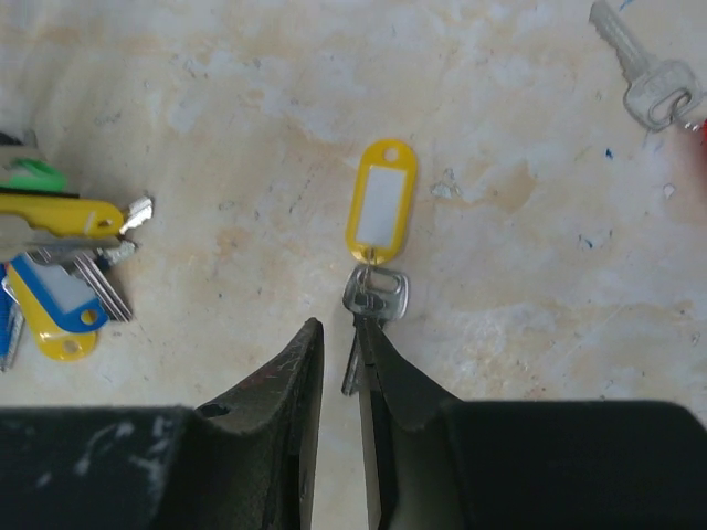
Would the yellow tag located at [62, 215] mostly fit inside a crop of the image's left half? Yes.
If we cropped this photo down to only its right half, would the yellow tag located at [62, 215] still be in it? No.
